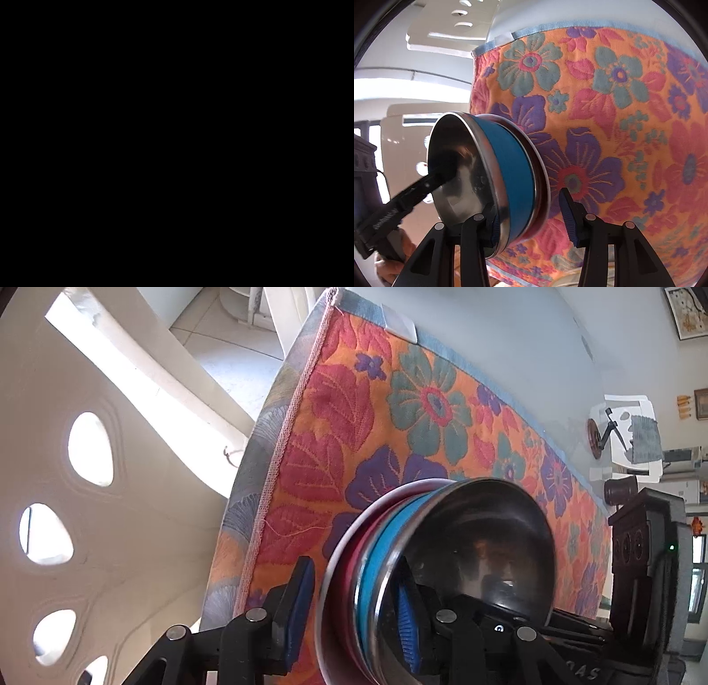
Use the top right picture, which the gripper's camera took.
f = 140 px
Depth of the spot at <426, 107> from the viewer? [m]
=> 0.222m
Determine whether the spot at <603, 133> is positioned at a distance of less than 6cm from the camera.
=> no
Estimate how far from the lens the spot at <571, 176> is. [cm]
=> 14.5cm
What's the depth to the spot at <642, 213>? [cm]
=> 11.1cm
